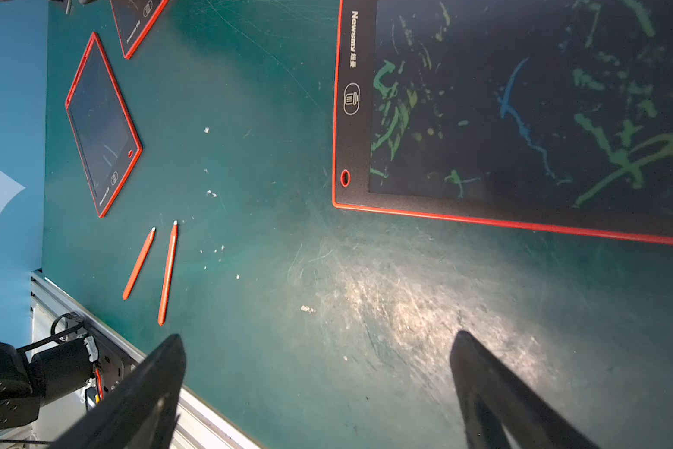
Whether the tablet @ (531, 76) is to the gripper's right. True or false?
True.

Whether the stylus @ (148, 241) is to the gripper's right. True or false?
False.

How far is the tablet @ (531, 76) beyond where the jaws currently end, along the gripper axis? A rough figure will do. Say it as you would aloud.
Four inches.

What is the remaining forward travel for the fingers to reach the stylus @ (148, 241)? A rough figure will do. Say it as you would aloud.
Nine inches.

